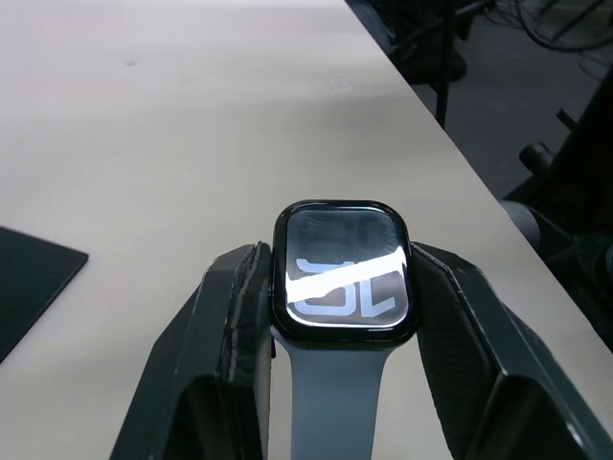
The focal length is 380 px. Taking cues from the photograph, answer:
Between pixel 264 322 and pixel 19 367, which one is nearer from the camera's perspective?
pixel 264 322

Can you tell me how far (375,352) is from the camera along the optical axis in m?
0.082

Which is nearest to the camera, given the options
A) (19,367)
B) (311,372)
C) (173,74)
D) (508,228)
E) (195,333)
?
(195,333)

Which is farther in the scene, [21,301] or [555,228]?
[555,228]

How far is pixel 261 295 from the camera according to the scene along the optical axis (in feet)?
0.253

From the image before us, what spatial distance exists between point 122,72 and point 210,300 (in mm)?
309

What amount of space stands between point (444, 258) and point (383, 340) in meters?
0.024

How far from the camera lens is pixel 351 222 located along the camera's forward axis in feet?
0.320

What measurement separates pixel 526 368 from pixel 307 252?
0.166ft

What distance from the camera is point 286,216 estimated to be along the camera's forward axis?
0.099 metres

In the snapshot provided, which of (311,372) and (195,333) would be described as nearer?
(195,333)

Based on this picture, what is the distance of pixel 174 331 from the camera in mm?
64

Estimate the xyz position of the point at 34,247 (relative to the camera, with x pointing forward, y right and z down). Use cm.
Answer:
(19.3, -14.0, 1.1)

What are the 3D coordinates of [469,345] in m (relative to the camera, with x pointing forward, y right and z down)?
(0.062, 0.028, 0.020)

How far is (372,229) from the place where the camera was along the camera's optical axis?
0.096 meters

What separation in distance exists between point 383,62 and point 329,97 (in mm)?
92

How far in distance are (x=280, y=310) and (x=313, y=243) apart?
0.064 feet

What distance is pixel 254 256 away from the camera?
3.62 inches

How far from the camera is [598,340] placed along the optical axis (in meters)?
0.190

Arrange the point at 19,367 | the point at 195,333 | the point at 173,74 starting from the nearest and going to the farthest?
the point at 195,333
the point at 19,367
the point at 173,74

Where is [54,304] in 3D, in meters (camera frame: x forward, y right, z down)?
(0.178, -0.120, 0.037)

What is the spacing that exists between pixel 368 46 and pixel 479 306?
14.87 inches

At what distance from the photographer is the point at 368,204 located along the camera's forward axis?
102mm
